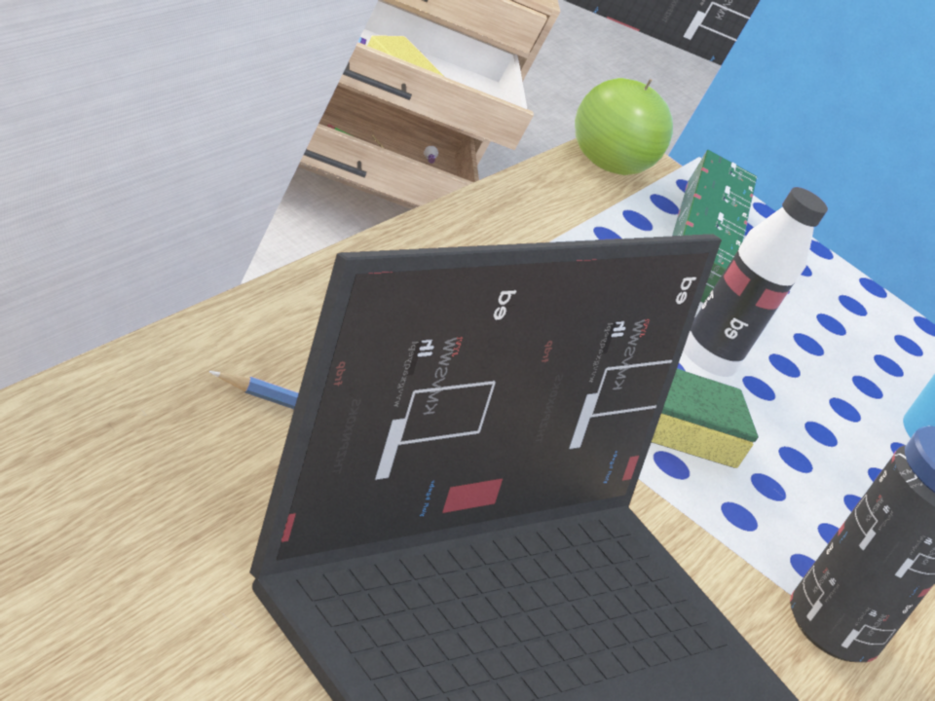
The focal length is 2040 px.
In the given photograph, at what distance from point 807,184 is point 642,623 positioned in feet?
3.010

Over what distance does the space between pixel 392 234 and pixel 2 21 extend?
1.010ft

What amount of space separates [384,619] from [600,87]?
704 mm

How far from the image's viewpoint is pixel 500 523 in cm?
120.8

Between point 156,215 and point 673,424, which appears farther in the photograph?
point 156,215

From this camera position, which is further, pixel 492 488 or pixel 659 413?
pixel 659 413

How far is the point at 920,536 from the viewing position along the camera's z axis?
1.225 m

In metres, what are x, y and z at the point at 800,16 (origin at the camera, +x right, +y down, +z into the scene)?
(0.323, -0.325, 1.979)

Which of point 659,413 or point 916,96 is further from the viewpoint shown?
point 916,96

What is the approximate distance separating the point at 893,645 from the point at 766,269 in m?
0.291

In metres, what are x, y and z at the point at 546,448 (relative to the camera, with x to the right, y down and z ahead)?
(0.047, 0.058, 1.204)

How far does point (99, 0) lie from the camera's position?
1492 mm

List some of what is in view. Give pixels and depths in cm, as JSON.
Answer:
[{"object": "sponge", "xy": [706, 421], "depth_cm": 138.4}]

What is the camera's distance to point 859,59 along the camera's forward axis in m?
1.963

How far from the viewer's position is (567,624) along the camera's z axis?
1166 mm

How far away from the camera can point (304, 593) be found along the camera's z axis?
3.562 feet

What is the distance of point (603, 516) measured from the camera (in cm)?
127.2

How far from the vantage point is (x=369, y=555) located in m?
1.136
